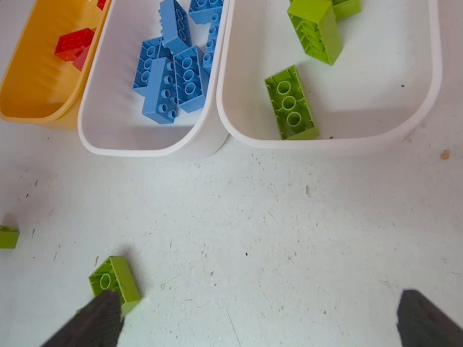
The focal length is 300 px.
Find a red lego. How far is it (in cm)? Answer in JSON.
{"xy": [74, 41], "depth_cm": 43.9}
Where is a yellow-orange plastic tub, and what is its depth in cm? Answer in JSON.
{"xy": [42, 87], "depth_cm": 44.1}
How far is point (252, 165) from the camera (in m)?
0.293
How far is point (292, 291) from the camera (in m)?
0.244
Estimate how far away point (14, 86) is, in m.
0.410
